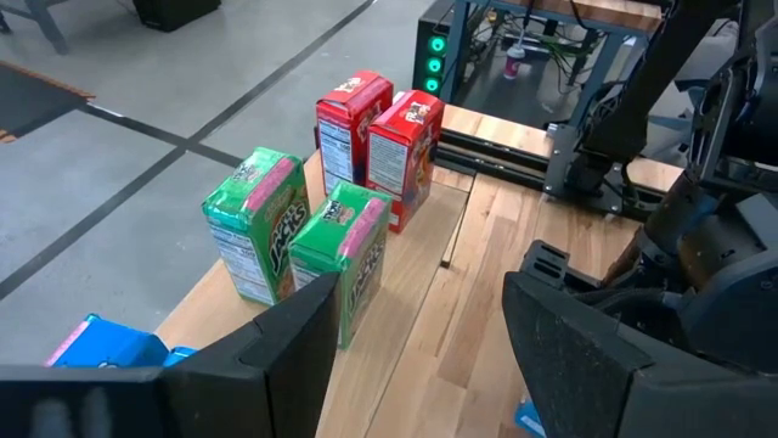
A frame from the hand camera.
Does the right half of the photo contain more or less of the green cereal box at column 255, row 208 than the left half? Less.
The blue box at column 103, row 344 never gets reached by a sideways scan starting at the image centre if the scan goes which way, right or left? Right.
